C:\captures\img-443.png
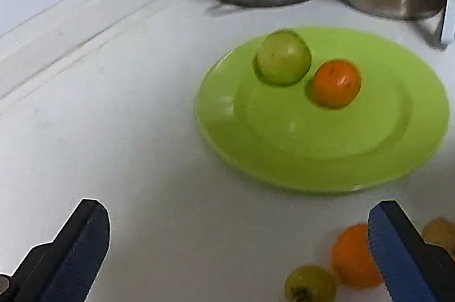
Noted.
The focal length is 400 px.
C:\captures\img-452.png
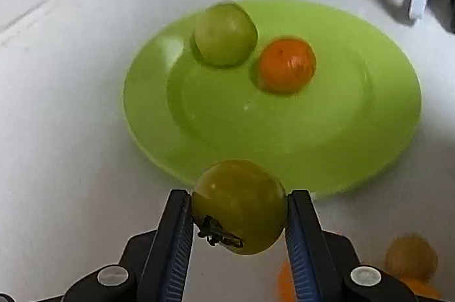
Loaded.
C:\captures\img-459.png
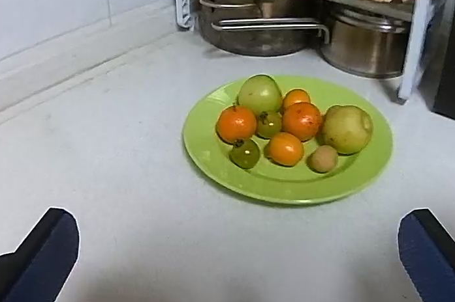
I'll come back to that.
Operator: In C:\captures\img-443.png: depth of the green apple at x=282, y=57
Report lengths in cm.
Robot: roughly 35.7 centimetres
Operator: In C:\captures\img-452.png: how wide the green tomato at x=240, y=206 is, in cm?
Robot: roughly 2.9 centimetres
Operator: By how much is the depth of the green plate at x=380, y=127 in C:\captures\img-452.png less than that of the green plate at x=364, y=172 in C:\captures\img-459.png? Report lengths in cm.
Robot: 10.4 centimetres
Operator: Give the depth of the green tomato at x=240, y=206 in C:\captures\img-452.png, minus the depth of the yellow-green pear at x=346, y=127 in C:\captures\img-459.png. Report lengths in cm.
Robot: -28.0 centimetres
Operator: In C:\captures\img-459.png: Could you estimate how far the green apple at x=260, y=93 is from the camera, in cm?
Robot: roughly 43.9 centimetres
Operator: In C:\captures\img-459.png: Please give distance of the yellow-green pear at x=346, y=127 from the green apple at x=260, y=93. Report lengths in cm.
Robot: roughly 10.4 centimetres
